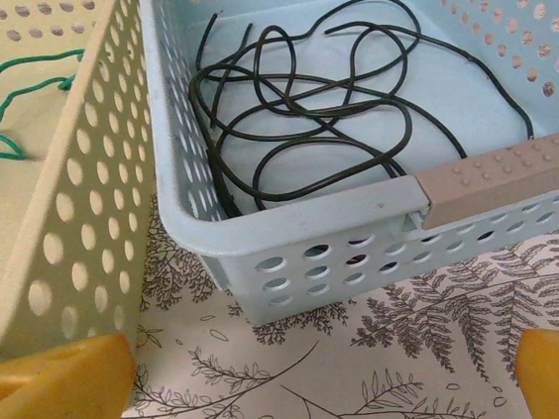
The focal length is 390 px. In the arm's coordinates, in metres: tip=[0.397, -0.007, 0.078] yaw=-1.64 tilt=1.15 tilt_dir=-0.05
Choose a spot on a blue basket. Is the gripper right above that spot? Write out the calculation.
Blue basket: pixel (296, 226)
Spot straight below the gripper: (329, 413)
Error right in the image ~ -0.006 m
Error up in the image ~ 0.023 m
Image right, in the arm's axes = (cos(yaw), sin(yaw)) = (cos(-1.64), sin(-1.64)) = (-0.069, -0.998)
Image up, in the arm's axes = (-sin(yaw), cos(yaw)) = (0.998, -0.069)
Move = error right * image right + error up * image up = -0.006 * (-0.069, -0.998) + 0.023 * (0.998, -0.069) = (0.023, 0.004) m
Target = tip + move = (0.397, -0.007) + (0.023, 0.004) = (0.420, -0.003) m
Distance to move = sqrt(0.023**2 + 0.004**2) = 0.023 m
Lined up (within 0.02 m)? 0.023 >= 0.02, so no
